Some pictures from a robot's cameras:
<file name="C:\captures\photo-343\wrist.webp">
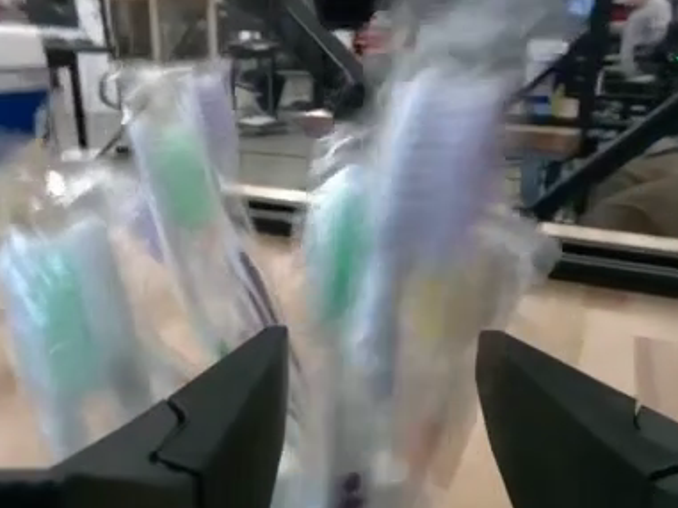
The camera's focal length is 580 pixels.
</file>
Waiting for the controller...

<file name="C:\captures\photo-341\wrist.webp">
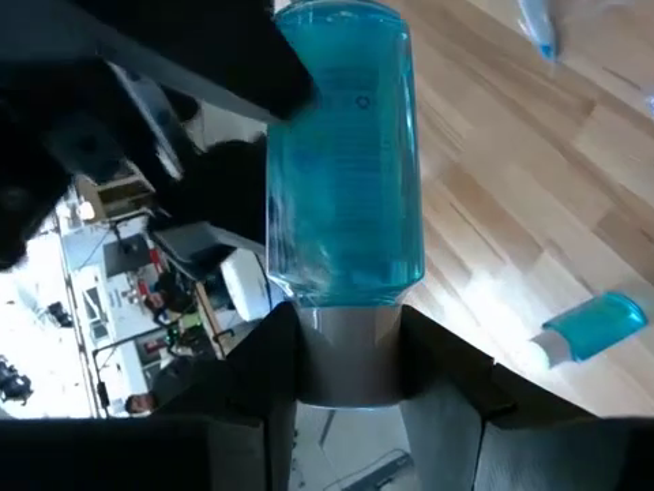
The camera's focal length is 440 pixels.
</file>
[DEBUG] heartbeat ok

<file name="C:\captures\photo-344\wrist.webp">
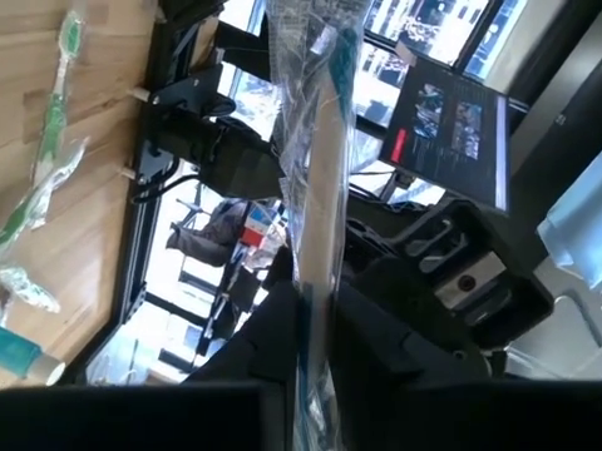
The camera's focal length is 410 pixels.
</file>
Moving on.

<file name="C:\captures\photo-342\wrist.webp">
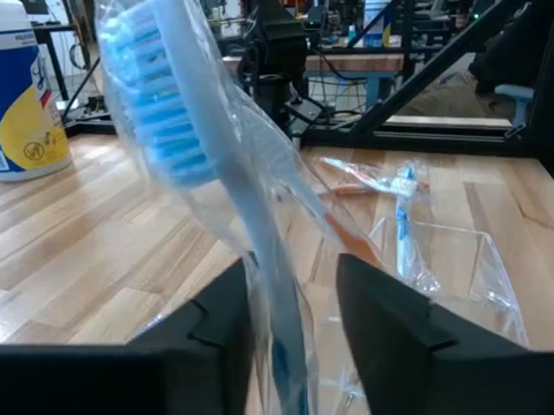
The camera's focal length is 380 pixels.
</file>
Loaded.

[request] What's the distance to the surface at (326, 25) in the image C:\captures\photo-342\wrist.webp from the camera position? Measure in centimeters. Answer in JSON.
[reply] {"estimate_cm": 168.1}
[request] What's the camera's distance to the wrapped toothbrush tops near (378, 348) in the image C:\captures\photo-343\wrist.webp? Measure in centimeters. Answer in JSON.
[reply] {"estimate_cm": 12.0}
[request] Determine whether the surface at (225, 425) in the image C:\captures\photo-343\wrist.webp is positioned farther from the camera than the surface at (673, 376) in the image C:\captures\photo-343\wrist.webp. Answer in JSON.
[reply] {"estimate": false}
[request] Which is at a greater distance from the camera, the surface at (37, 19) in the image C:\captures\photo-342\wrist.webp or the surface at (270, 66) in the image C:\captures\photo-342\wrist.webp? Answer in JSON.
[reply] {"estimate": "surface at (37, 19) in the image C:\\captures\\photo-342\\wrist.webp"}
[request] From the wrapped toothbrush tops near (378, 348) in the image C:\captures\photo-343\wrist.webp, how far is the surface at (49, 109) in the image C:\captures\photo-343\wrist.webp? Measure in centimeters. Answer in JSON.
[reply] {"estimate_cm": 52.7}
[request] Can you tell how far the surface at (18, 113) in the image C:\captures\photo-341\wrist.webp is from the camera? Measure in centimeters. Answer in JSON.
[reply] {"estimate_cm": 13.9}
